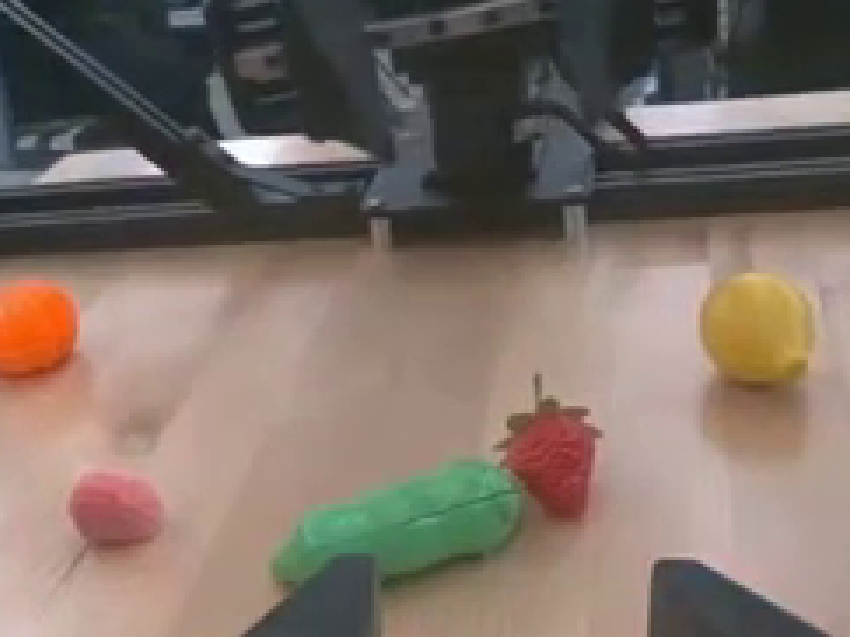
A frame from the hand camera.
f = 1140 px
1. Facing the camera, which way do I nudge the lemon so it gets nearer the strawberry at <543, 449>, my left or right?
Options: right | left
right
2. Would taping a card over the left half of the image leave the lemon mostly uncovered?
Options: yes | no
yes
